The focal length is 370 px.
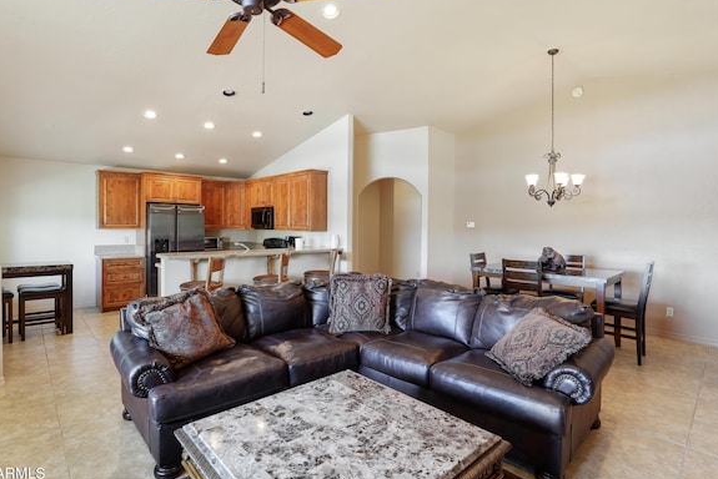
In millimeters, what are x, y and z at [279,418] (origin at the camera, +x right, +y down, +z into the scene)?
(-372, 831, 1756)

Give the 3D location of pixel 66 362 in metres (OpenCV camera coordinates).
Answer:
(-2.95, 1.24, 3.78)

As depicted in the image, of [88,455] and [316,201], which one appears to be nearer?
[88,455]

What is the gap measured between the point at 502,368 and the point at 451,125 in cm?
475

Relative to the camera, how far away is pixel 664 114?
478 cm

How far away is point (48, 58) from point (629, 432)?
5.61 metres

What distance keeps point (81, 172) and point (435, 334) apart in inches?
248

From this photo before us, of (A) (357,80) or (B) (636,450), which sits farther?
(A) (357,80)

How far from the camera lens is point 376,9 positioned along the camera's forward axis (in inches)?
132

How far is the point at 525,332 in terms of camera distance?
2.49 m

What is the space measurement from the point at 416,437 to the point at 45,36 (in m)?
4.10

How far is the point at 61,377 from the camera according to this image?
3.42m

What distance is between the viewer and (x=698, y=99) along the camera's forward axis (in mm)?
4571

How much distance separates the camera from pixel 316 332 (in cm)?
328

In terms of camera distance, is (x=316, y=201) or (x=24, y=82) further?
(x=316, y=201)

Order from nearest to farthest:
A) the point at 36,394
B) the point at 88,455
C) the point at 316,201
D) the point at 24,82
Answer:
1. the point at 88,455
2. the point at 36,394
3. the point at 24,82
4. the point at 316,201

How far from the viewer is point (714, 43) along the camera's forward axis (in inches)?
153

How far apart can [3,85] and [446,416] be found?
496cm

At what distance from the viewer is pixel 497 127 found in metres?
6.27

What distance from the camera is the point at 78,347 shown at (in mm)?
4241

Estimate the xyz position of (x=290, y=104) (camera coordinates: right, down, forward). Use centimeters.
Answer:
(-93, -184, 502)

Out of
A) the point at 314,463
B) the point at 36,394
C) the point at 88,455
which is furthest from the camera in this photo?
the point at 36,394

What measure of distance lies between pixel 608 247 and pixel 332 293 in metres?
4.13
